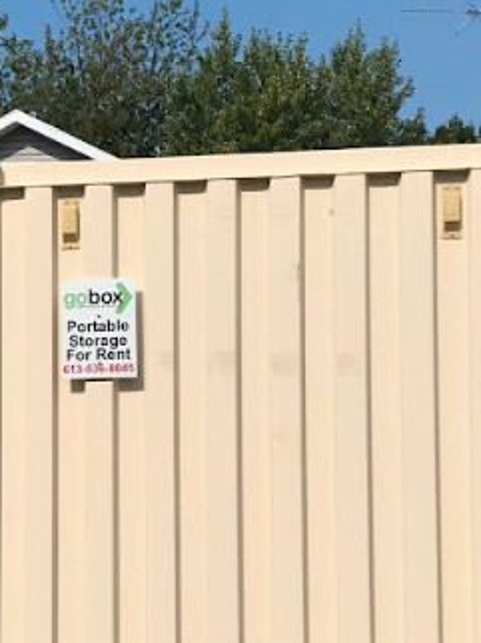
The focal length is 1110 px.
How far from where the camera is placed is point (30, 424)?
4122mm

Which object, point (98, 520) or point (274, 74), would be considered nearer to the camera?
point (98, 520)

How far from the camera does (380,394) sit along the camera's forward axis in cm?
409

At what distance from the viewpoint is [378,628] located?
401 centimetres

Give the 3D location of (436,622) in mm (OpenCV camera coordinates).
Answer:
(686, 1064, 3971)

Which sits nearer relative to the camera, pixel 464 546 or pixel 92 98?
pixel 464 546

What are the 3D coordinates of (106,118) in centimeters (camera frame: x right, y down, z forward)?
(-404, -608, 3342)

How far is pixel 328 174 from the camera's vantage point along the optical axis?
414cm

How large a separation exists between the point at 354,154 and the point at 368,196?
168mm

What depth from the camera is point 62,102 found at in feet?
109

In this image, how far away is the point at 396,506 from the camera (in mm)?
4030

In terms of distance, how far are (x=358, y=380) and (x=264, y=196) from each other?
763 mm

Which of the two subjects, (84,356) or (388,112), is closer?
(84,356)

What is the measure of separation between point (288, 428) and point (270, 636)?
759mm

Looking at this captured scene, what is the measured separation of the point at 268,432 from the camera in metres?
4.10

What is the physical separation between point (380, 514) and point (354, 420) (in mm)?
348

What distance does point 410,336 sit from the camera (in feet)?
13.4

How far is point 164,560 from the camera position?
13.3ft

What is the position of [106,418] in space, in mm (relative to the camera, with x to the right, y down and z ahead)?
(-502, 364, 4124)

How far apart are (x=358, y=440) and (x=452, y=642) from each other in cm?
78

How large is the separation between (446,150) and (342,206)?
418mm
